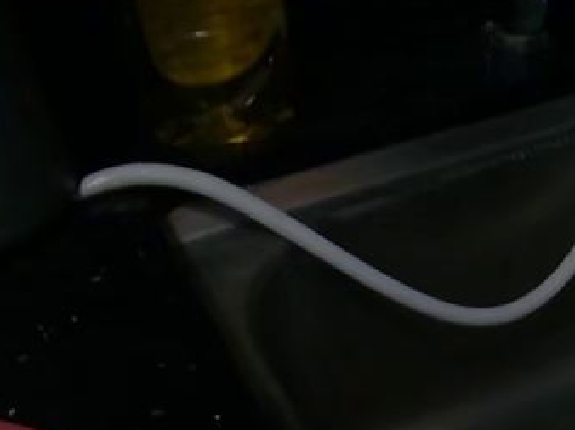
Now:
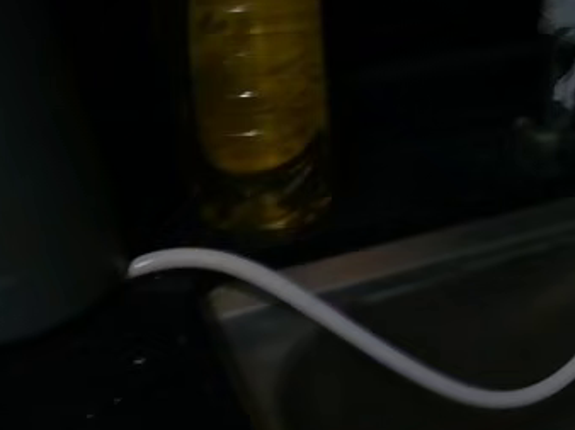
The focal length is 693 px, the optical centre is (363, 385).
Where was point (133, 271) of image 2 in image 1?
[85, 190]
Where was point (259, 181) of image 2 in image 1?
[214, 93]
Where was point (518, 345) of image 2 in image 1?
[496, 263]
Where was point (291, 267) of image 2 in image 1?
[257, 184]
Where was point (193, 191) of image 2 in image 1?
[143, 106]
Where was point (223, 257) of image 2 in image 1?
[183, 173]
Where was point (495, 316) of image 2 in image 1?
[472, 232]
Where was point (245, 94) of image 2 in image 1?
out of view
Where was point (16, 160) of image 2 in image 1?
out of view
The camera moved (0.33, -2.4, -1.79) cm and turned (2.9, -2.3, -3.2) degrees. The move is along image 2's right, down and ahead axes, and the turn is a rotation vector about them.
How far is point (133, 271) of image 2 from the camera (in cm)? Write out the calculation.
Match in image 1: (85, 190)
Lens distortion: small
With the camera's turn undone = (85, 190) rotated by (-2.9, 2.3, 3.2) degrees = (130, 216)
Parallax in y = 216 - 271 = -55 px
Pixels from centre = 216 - 385 = -169 px
Depth = (focal length * move down - pixels from centre * move ahead) / parallax = (693 * (-2.4) - (-169) * (-1.79)) / (-55) = (-1663.2 - 302.51) / (-55) = -1965.71 / (-55) = 35.7 cm
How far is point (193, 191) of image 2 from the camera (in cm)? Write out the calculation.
Match in image 1: (143, 106)
Lens distortion: small
With the camera's turn undone = (143, 106) rotated by (-2.9, 2.3, 3.2) degrees = (191, 138)
Parallax in y = 138 - 191 = -53 px
Pixels from centre = 138 - 385 = -247 px
Depth = (focal length * move down - pixels from centre * move ahead) / parallax = (693 * (-2.4) - (-247) * (-1.79)) / (-53) = (-1663.2 - 442.13) / (-53) = -2105.33 / (-53) = 39.7 cm
